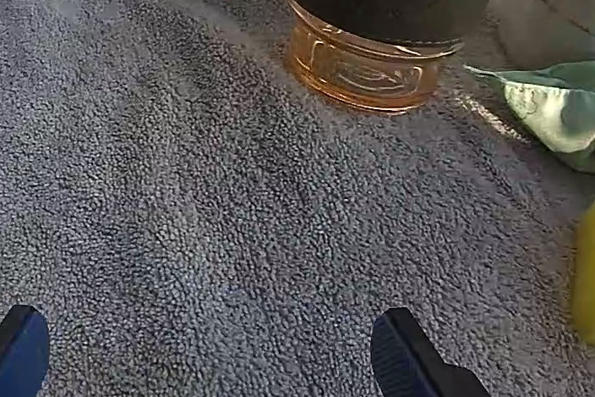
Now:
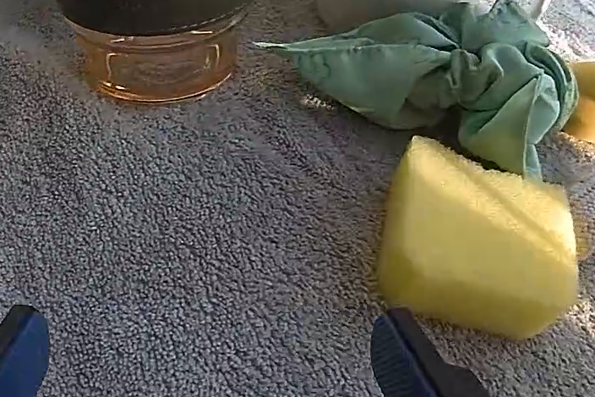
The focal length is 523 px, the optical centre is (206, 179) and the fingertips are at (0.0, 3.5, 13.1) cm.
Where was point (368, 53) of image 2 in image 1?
[570, 97]
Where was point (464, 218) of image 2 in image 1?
out of view
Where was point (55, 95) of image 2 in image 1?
[267, 84]
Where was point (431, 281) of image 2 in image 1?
out of view
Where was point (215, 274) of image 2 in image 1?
[440, 293]
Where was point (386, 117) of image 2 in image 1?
[576, 159]
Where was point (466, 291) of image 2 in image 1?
out of view
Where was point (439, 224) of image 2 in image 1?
out of view
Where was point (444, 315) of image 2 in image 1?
out of view
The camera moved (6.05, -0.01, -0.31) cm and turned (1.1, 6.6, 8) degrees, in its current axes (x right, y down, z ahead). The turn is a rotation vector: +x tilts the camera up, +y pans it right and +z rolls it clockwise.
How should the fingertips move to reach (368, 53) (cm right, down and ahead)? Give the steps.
In image 1: (570, 97)
Lens distortion: too large to triangulate
Depth by eye ≈ 20.0 cm
Right of the camera ≈ 6.5 cm
Down from the camera ≈ -5.1 cm
Offset = (right, down, depth) - fingertips = (6.5, -5.1, 20.0) - (0.0, 3.5, 13.1) = (6.5, -8.6, 6.9) cm
Between the fingers? no
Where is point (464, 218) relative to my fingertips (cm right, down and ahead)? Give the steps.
In image 1: out of view, so can't triangulate
Depth by eye ≈ 15.0 cm
Right of the camera ≈ 8.1 cm
Down from the camera ≈ 1.2 cm
Offset = (right, down, depth) - fingertips = (8.1, 1.2, 15.0) - (0.0, 3.5, 13.1) = (8.1, -2.3, 1.9) cm
Between the fingers? no
